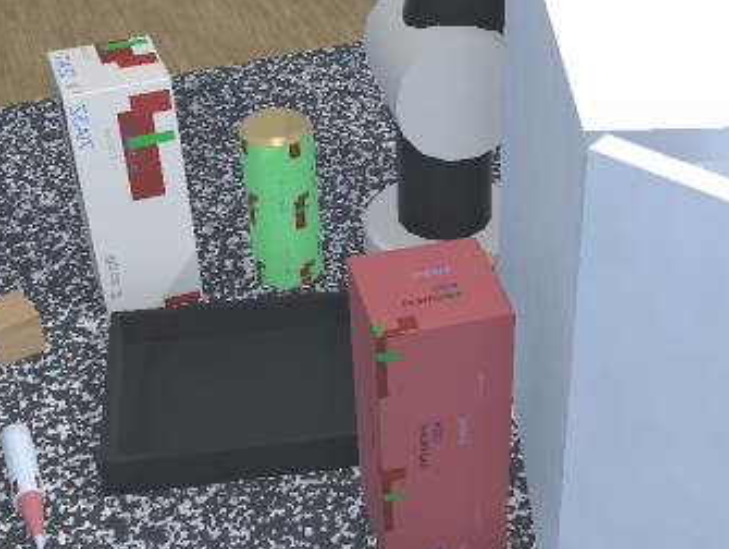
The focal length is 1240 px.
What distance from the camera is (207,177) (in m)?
1.108

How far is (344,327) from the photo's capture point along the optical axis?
0.928m

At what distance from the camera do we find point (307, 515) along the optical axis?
0.785 meters

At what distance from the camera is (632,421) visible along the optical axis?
0.569m

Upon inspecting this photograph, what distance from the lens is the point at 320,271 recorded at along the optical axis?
0.982 m

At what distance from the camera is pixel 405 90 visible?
0.853 meters

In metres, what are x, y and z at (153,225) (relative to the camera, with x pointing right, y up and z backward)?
(-0.151, 0.035, -0.917)

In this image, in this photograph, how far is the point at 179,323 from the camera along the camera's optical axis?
3.011 ft

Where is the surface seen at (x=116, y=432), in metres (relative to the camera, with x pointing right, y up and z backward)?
(-0.163, -0.104, -0.844)

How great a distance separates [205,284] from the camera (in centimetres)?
98.3

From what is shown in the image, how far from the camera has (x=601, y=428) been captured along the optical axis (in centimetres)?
58.6
